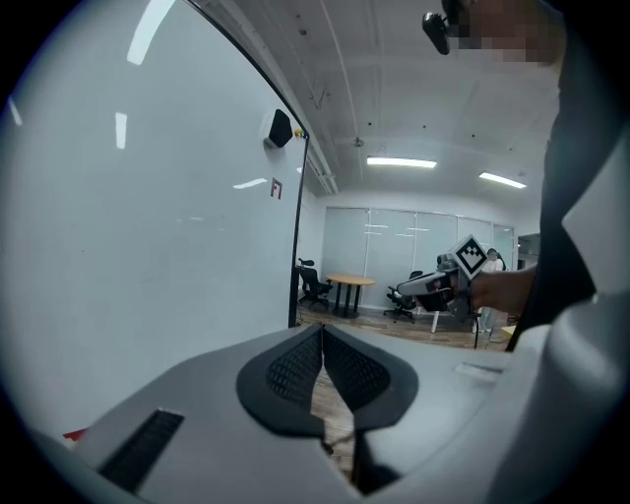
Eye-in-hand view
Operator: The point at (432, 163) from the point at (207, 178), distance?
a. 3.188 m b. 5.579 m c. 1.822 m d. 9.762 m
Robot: a. 3.188 m
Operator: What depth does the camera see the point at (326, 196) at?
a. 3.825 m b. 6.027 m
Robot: a. 3.825 m
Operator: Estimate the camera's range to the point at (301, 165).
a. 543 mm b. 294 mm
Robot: a. 543 mm
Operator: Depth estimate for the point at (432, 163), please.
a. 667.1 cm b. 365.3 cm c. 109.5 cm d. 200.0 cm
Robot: d. 200.0 cm
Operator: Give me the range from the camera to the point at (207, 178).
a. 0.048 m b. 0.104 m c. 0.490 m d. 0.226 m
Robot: d. 0.226 m
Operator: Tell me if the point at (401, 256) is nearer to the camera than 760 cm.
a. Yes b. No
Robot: a. Yes
